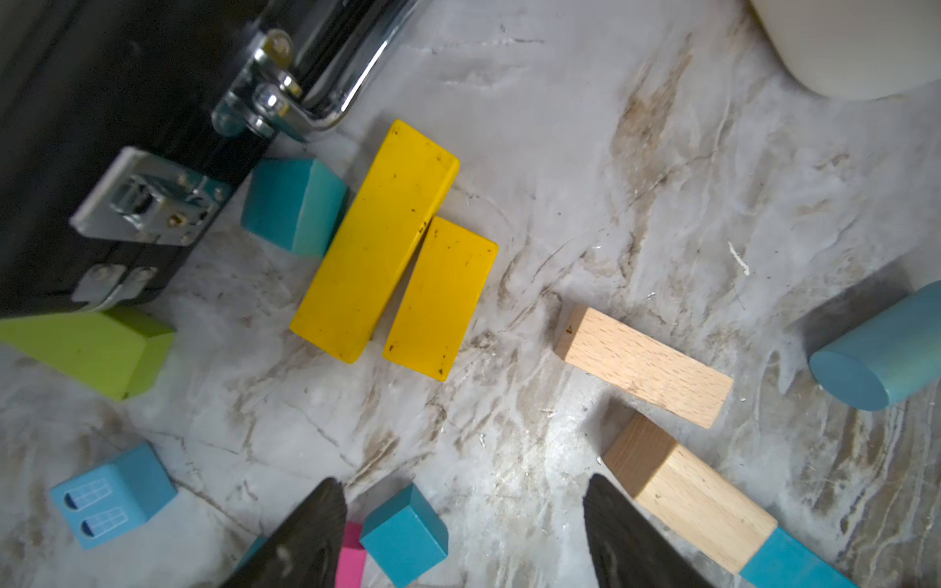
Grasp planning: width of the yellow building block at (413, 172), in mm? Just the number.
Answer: 29
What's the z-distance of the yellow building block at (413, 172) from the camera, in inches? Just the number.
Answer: 5.1
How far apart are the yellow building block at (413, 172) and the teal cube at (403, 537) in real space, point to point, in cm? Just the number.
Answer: 14.6
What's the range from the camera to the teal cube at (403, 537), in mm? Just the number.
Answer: 146
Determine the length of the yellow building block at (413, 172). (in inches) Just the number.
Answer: 3.5
